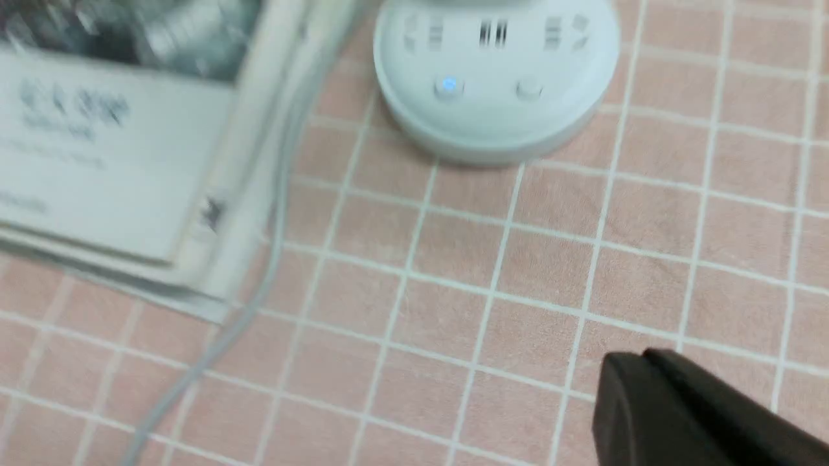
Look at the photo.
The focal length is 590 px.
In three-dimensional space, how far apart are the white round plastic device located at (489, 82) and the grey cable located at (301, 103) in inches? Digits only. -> 4.5
